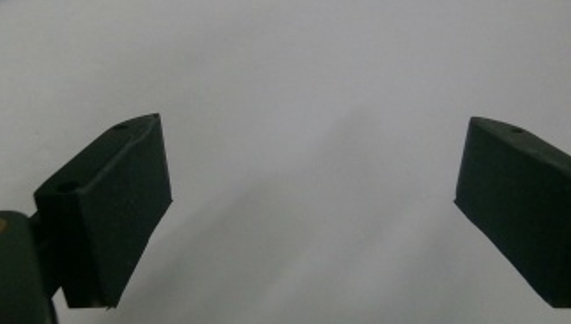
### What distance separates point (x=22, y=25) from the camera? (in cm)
15.1 centimeters

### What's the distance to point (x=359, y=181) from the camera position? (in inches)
5.8 inches

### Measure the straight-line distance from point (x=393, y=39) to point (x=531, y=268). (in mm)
125 millimeters

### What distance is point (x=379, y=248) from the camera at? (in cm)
13.8 centimeters

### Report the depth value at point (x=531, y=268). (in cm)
8.3 centimeters

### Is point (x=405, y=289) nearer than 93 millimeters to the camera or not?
no

